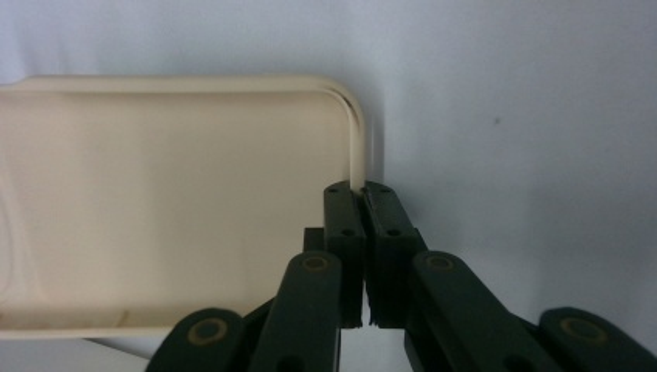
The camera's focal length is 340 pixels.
Does the camera see the spot at column 453, row 121 from a shorter distance than the spot at column 39, row 22? Yes or no? yes
What's the range from the camera to the spot at column 549, row 115? 9.2 centimetres
Please tell me whether the spot at column 103, row 275 or the spot at column 234, row 86 is farther from the camera. the spot at column 103, row 275
depth from camera for the spot at column 392, row 161 10.9 centimetres
